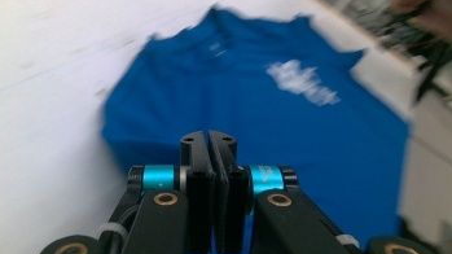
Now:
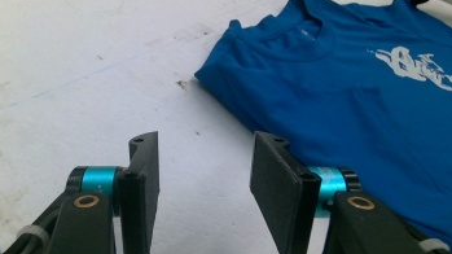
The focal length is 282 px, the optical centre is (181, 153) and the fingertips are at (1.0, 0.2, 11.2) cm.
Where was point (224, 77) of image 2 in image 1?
[140, 88]
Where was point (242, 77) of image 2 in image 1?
[157, 88]
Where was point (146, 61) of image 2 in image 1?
[70, 70]
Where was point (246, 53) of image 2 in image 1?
[162, 66]
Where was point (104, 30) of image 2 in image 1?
[30, 36]
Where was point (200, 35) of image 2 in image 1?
[123, 44]
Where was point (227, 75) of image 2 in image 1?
[143, 87]
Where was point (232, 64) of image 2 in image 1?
[148, 76]
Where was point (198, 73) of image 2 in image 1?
[118, 84]
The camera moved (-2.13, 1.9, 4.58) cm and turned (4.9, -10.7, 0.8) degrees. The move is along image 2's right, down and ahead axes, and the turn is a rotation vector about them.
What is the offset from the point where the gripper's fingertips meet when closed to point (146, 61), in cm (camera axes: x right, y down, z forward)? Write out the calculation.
Same point in image 1: (70, 70)
Lens distortion: small
Corrected for the turn = (70, 70) rotated by (-4.9, 10.7, -0.8) degrees = (128, 100)
Disparity in y = 100 − 61 = 39 px
Pixels from centre = 100 − 153 = -53 px
Depth = (focal length × move down − pixels from centre × move ahead) / disparity = (282 × 1.9 − (-53) × 4.58) / 39 = (535.8 − (-242.74)) / 39 = 778.54 / 39 = 20.0 cm
Right of the camera = (x − centre x) × depth / focal length = (146 − 181) × 20.0 / 282 = -2.5 cm
Down from the camera = (y − centre y) × depth / focal length = (61 − 153) × 20.0 / 282 = -6.5 cm
Offset = (right, down, depth) − fingertips = (-2.5, -6.5, 20.0) − (1.0, 0.2, 11.2) = (-3.5, -6.7, 8.8) cm
Between the fingers? no
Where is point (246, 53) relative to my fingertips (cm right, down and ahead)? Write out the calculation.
Same point in image 1: (162, 66)
Lens distortion: small
Corrected for the turn = (162, 66) rotated by (-4.9, 10.7, -0.8) degrees = (214, 91)
Disparity in y = 91 − 53 = 38 px
Pixels from centre = 91 − 153 = -62 px
Depth = (focal length × move down − pixels from centre × move ahead) / disparity = (282 × 1.9 − (-62) × 4.58) / 38 = (535.8 − (-283.96)) / 38 = 819.76 / 38 = 21.6 cm
Right of the camera = (x − centre x) × depth / focal length = (246 − 181) × 21.6 / 282 = 5.0 cm
Down from the camera = (y − centre y) × depth / focal length = (53 − 153) × 21.6 / 282 = -7.7 cm
Offset = (right, down, depth) − fingertips = (5.0, -7.7, 21.6) − (1.0, 0.2, 11.2) = (4.0, -7.9, 10.4) cm
Between the fingers? no
